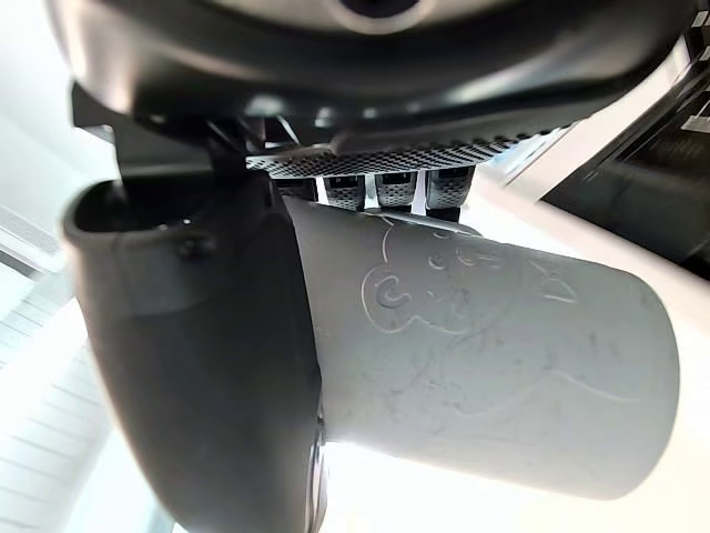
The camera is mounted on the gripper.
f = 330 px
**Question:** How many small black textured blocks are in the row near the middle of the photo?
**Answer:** Four

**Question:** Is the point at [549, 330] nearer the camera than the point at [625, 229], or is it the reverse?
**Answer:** The point at [549, 330].

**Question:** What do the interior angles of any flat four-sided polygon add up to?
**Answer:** They add up to 360 degrees.

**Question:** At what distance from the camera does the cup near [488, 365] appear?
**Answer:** 7.0 cm.

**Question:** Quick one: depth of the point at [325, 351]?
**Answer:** 7.1 cm.

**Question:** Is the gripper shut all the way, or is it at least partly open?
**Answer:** It is at least partly open, with its black fingers apart.

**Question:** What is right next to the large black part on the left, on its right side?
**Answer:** A grey cup-like cylinder

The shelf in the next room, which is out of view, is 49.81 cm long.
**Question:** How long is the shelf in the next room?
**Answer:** 49.81 cm

